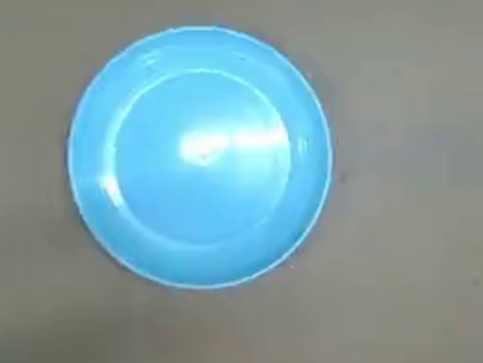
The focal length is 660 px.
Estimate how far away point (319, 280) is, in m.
0.533
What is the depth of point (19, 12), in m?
0.497
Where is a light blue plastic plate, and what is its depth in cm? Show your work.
Pixel: (202, 141)
Endpoints: (68, 157), (331, 157)
Span in the image = 331 - 68 = 263 px
Real span: about 19.8 cm
Distance from the camera = focal length * real span / span in the image = 660 * 19.8 / 263 = 49.7 cm
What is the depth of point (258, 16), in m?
0.516
